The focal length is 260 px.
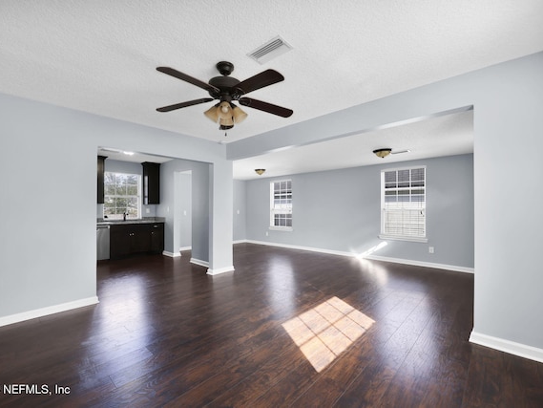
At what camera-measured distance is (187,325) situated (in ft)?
9.00

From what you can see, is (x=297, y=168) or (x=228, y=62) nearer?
(x=228, y=62)

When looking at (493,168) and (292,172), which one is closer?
(493,168)

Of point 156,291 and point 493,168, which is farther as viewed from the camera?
point 156,291

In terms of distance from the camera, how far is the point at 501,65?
2.23 metres

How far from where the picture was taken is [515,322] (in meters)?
2.19

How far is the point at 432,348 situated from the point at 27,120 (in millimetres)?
4832

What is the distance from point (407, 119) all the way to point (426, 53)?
29.4 inches

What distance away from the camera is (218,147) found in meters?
4.87

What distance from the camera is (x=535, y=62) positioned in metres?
2.10

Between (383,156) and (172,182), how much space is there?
5.00m

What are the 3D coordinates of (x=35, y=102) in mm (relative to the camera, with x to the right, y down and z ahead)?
(-2730, -1172, 2949)

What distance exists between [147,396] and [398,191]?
624cm

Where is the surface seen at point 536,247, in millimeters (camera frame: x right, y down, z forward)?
(2163, 358, 2095)

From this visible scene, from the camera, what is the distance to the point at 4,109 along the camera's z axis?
9.04 feet

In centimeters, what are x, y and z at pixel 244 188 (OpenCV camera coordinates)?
(-100, -57, 957)

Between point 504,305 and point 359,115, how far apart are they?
232 centimetres

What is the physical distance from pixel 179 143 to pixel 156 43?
2.46 metres

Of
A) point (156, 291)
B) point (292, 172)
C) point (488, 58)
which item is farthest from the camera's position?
point (292, 172)

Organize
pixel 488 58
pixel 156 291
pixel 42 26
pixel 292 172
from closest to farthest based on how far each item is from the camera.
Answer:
pixel 42 26
pixel 488 58
pixel 156 291
pixel 292 172

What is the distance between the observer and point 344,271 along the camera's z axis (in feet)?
17.0

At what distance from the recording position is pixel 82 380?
1.86 meters

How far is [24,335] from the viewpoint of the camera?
98.9 inches
